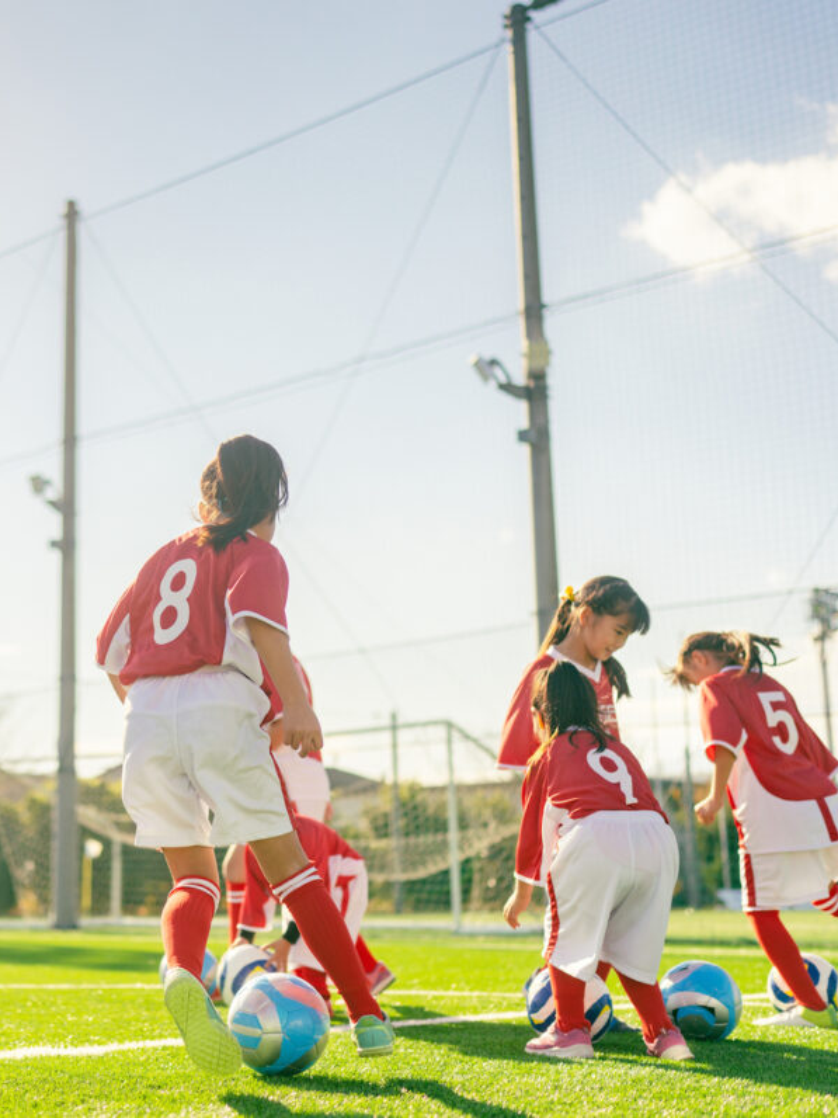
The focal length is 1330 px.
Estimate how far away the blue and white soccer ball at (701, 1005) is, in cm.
382.2
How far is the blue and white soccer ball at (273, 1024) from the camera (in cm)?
305.5
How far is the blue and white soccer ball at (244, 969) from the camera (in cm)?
450.8
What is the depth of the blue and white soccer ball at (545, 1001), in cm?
385.2
